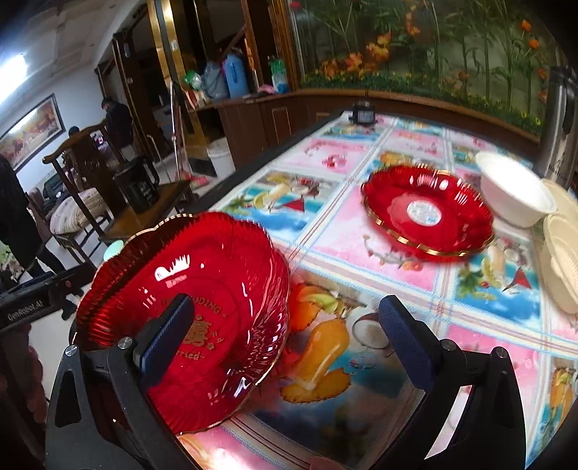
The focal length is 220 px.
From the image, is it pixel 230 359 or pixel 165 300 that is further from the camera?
pixel 165 300

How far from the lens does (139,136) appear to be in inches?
104.57

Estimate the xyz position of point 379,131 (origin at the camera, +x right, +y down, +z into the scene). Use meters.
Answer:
(0.209, -0.236, 0.430)

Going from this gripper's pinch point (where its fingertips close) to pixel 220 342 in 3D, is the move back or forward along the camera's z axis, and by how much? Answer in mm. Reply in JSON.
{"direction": "forward", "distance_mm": 23}

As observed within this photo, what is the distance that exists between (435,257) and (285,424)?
0.188 metres

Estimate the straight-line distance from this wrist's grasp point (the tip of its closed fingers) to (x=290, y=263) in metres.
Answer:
0.075

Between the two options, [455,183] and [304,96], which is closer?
[455,183]

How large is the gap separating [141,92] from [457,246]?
3.901 m

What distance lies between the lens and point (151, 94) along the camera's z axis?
2543 mm

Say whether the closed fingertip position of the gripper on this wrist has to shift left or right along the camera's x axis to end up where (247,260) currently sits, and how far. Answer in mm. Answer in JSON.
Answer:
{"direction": "left", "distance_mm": 34}

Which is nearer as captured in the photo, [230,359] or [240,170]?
[230,359]

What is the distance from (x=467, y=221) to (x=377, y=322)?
0.543 feet

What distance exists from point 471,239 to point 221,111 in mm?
1680

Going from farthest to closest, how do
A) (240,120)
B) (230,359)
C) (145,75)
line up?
(145,75) → (240,120) → (230,359)

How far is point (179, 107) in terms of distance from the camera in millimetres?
1654

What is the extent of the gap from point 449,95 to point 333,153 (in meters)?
1.062

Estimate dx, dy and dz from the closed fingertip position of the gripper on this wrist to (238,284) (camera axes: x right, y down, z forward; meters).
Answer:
(-0.042, 0.005, 0.058)

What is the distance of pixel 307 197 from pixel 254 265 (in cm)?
12.7

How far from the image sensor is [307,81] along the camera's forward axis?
45.75 inches

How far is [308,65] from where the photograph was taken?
109.5cm

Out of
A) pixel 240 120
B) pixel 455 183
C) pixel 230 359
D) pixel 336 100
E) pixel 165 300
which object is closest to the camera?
pixel 230 359

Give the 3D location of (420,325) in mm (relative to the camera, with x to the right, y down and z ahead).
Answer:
(56, 38, 76)

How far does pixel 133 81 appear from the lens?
2120 mm

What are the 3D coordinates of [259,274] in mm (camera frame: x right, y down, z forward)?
(-22, 31, 179)

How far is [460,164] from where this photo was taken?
0.292 meters

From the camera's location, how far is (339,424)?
9.8 cm

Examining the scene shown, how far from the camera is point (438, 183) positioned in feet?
0.746
